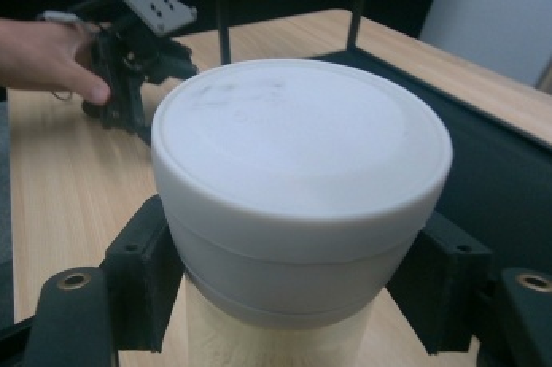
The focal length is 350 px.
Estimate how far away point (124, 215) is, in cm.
28.2
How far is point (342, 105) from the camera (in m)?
0.073
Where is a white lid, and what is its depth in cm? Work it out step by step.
Pixel: (301, 150)
Edge pixels: (159, 193), (439, 193)
Apparent span = 439 - 159 = 280 px
Actual span ~ 5.0 cm
Distance from the camera = focal length * actual span / apparent span = 350 * 5.0 / 280 = 6.2 cm
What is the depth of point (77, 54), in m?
0.308
